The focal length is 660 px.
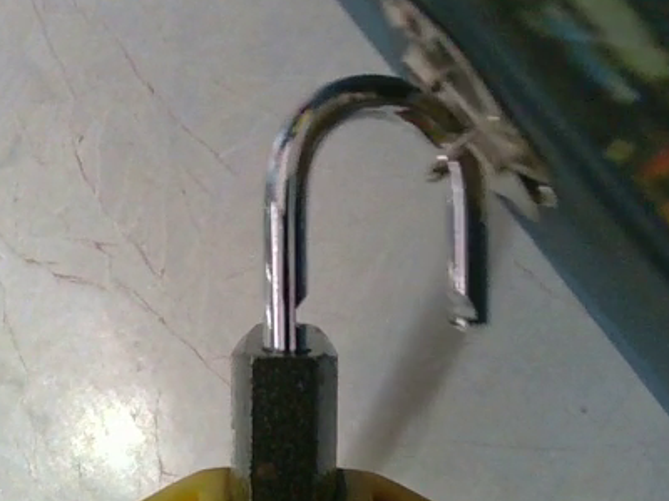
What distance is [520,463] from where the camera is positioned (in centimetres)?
11.3

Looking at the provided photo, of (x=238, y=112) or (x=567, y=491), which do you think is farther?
(x=238, y=112)

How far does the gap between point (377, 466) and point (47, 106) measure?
10.7 cm

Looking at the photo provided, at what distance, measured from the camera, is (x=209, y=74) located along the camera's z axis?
13.7 centimetres

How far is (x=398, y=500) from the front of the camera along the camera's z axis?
0.267 ft

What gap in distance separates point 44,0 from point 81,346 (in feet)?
0.269

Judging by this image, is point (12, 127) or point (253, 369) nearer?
point (253, 369)

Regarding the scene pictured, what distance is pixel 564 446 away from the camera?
0.112 metres

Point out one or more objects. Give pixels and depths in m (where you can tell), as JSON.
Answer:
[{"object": "small silver hasp", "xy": [454, 94]}, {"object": "padlock", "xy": [286, 428], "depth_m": 0.071}, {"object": "shackle", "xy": [328, 119], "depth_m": 0.072}]

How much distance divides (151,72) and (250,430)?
96 mm

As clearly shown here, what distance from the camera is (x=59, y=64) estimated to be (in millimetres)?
147

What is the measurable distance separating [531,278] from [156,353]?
2.92 inches

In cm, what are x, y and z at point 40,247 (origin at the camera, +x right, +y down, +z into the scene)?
(-6.6, -0.1, 14.3)

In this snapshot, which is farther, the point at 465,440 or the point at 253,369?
the point at 465,440

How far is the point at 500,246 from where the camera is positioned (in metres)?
0.118

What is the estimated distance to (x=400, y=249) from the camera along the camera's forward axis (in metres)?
0.123

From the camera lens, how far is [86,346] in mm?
137

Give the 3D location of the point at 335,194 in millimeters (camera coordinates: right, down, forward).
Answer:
(0, -11, 127)
